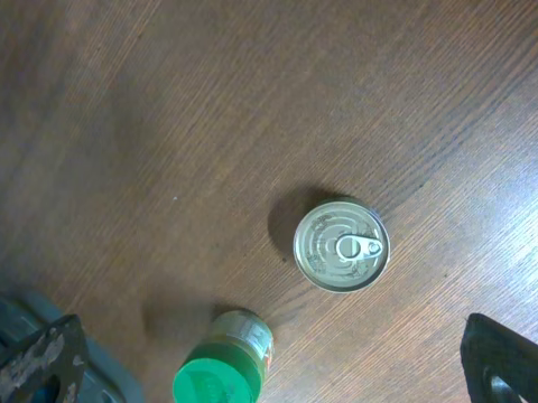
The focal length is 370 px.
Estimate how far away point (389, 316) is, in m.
0.325
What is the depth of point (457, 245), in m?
0.303
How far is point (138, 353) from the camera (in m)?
0.386
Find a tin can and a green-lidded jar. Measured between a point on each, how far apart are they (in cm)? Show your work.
Tin can: at (341, 242), depth: about 29.0 cm
Green-lidded jar: at (221, 374), depth: about 27.3 cm
Gap across the image: about 13.5 cm
Depth gap = 29.0 - 27.3 = 1.7 cm
Straight-line distance = sqrt(gap across the image^2 + depth gap^2) = sqrt(13.5^2 + 1.7^2) = 13.6 cm
